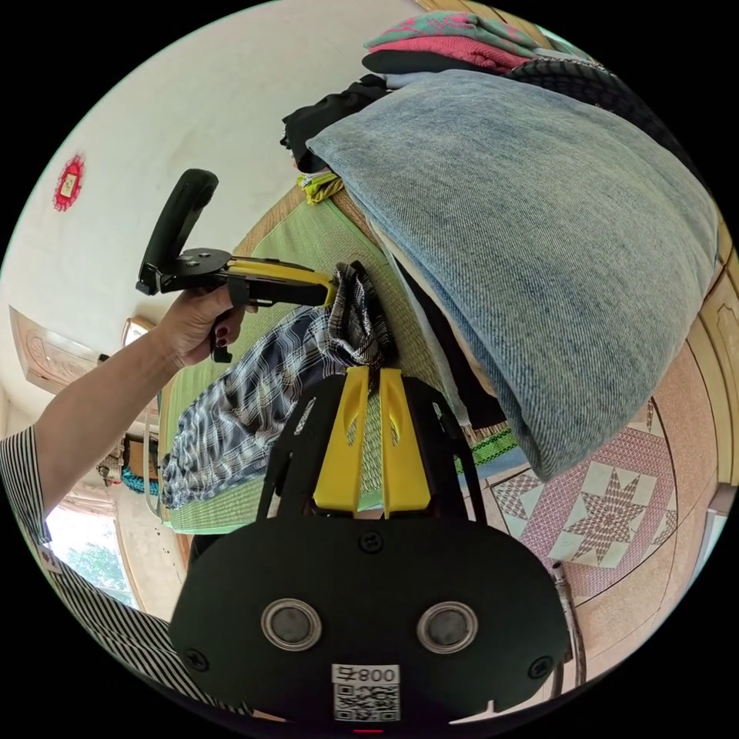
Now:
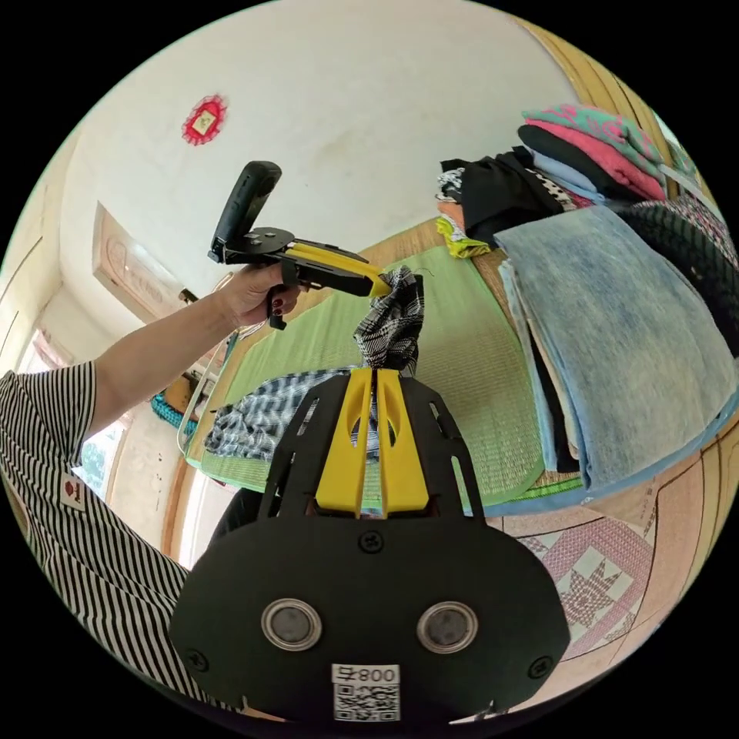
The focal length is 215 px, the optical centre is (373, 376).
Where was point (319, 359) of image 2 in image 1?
[211, 368]
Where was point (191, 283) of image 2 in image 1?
[103, 347]
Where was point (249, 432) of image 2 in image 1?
[183, 468]
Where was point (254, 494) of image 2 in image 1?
[201, 530]
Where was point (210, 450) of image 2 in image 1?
[168, 500]
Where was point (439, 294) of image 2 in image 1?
[299, 247]
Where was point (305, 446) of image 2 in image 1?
on the gripper
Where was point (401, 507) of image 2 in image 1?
on the gripper
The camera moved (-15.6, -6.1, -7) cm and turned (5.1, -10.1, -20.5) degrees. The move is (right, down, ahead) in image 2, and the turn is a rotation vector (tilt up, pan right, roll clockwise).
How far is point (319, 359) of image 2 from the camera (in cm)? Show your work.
In image 1: (211, 368)
Lens distortion: too large to triangulate
Estimated depth ≈ 62.3 cm
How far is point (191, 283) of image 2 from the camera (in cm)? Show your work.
In image 1: (103, 347)
Lens distortion: too large to triangulate
Estimated depth ≈ 105.5 cm
